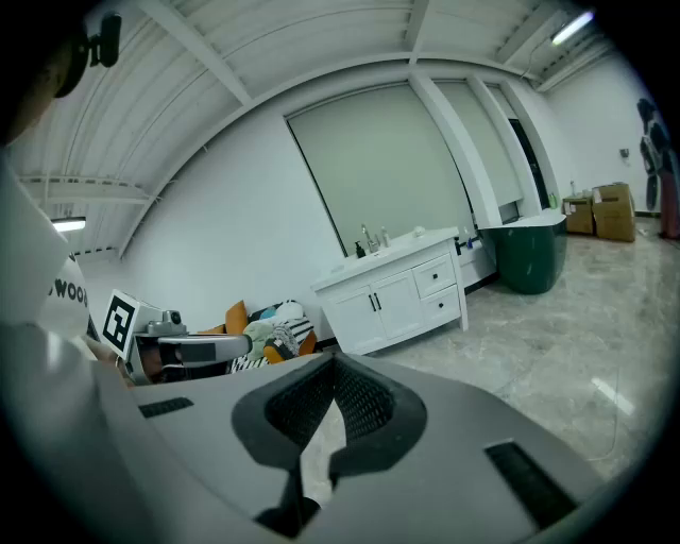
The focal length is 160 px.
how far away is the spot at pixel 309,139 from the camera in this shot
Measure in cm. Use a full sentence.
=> Looking through the camera, the spot at pixel 309,139 is about 138.2 cm away.
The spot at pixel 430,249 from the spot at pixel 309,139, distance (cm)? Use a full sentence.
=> A string stretched from the spot at pixel 430,249 to the spot at pixel 309,139 would measure 159.7 cm.
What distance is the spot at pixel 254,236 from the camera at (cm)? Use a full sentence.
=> The spot at pixel 254,236 has a depth from the camera of 146.6 cm.
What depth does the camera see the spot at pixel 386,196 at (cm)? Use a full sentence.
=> From where the picture was taken, the spot at pixel 386,196 is about 148.1 cm away.
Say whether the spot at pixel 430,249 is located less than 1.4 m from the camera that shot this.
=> Yes.
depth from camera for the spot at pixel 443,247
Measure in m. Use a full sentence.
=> The estimated depth of the spot at pixel 443,247 from the camera is 0.922 m.
